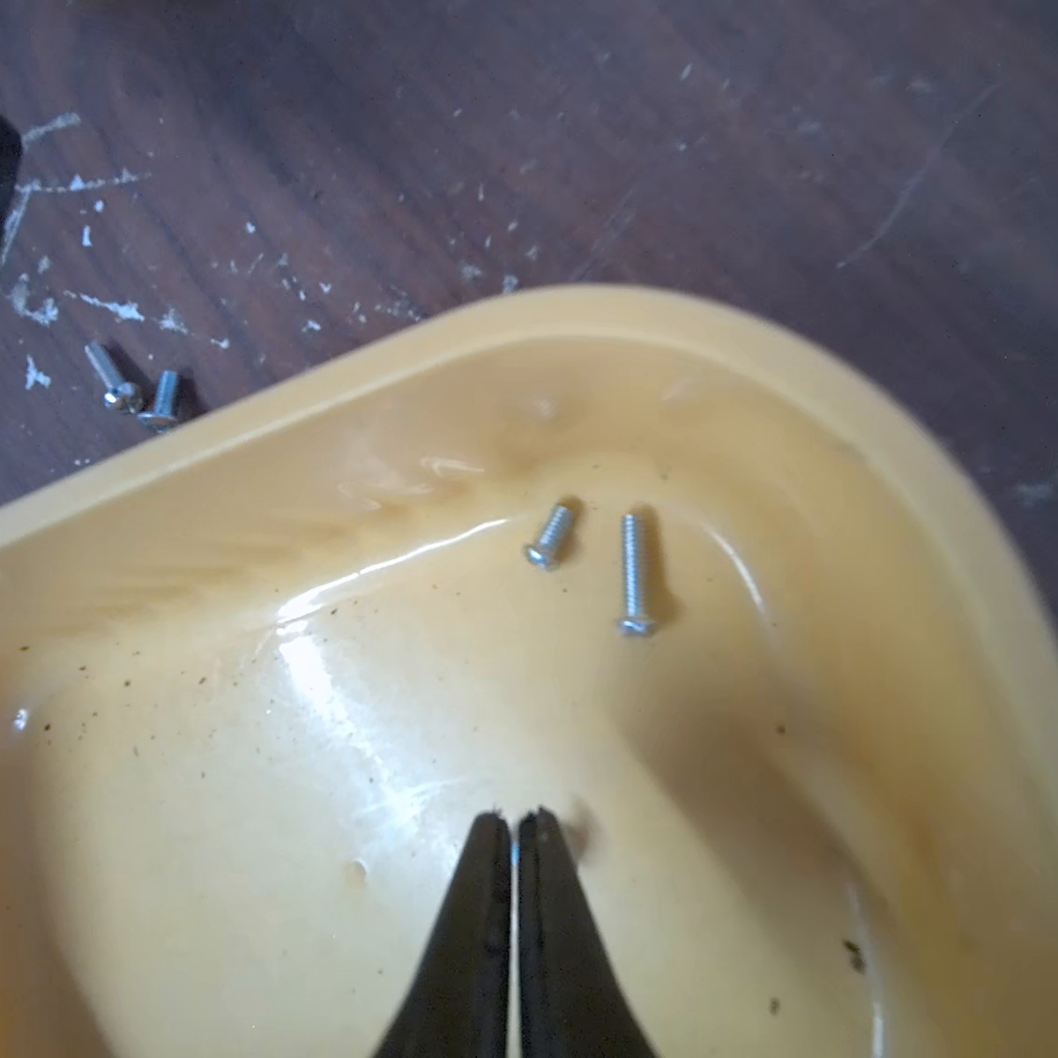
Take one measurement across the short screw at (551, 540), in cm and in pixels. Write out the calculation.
True size ≈ 1.3 cm
Edge pixels: (534, 564), (573, 512)
Apparent size = √((573 - 534)² + (564 - 512)²) = 65 px
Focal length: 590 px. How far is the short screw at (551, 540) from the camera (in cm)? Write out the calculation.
Depth = focal length × true size / apparent size = 590 × 1.3 / 65 = 11.8 cm
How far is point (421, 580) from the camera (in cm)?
13.9
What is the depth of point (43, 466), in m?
0.173
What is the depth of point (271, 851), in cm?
14.7
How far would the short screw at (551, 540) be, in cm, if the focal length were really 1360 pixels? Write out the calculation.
Depth = focal length × true size / apparent size = 1360 × 1.3 / 65 = 27.2 cm
